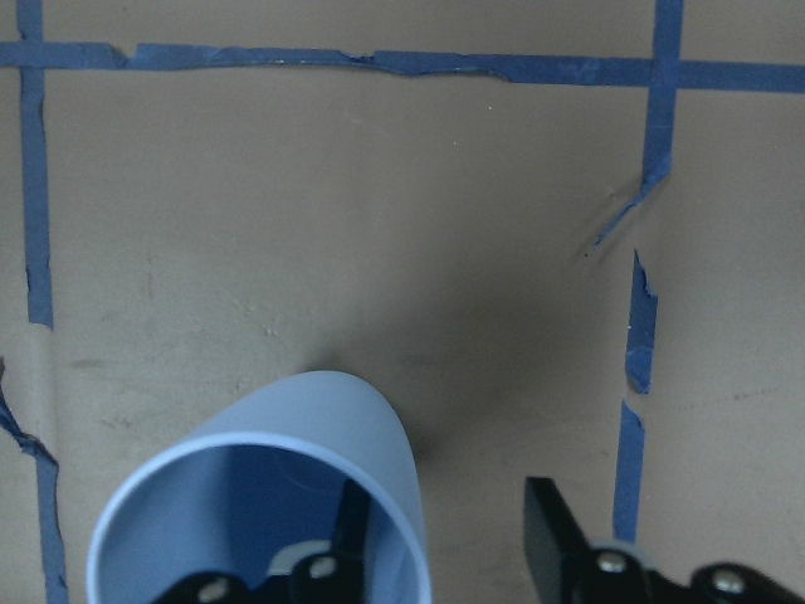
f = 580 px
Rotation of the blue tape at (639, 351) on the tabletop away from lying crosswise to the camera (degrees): 88
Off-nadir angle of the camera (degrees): 9
